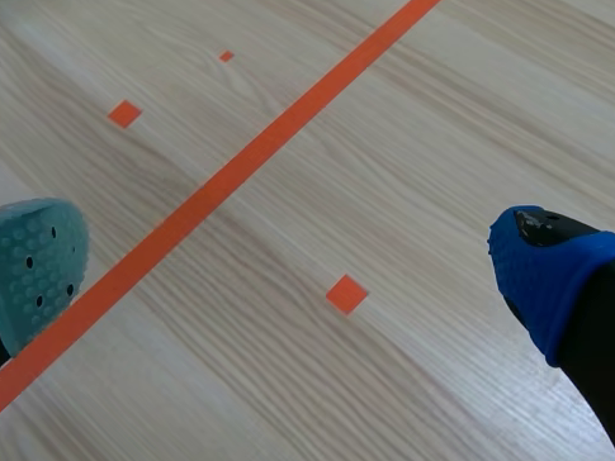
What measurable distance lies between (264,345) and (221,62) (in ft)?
0.741

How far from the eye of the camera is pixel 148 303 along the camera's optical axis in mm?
311

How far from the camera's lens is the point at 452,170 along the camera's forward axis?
0.336 m

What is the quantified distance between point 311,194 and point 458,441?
0.173 m

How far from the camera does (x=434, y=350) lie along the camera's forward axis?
0.288m

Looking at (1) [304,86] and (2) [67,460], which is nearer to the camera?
(2) [67,460]

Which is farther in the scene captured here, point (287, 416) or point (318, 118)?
point (318, 118)

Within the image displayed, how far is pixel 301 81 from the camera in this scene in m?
0.378

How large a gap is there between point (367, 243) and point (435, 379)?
0.300ft

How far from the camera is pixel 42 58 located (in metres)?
0.404

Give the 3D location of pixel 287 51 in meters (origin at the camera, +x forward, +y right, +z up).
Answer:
(0.392, -0.016, 0.144)

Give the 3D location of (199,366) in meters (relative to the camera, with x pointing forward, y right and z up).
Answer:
(0.294, -0.062, -0.079)

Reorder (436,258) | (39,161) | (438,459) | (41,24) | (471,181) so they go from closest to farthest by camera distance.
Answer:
(438,459)
(436,258)
(471,181)
(39,161)
(41,24)

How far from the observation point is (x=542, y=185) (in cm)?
32.7

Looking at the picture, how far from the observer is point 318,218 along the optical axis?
1.076 ft

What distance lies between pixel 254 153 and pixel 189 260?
0.088m

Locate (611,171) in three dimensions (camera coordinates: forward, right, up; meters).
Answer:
(0.327, 0.210, 0.040)

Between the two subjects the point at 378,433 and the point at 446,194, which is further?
the point at 446,194

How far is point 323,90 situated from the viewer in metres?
0.373

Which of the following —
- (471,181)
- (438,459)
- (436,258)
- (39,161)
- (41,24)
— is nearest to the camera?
(438,459)

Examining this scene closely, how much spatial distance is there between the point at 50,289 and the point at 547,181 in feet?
1.035

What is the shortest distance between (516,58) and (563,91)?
4.5 centimetres

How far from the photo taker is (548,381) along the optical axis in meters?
0.276
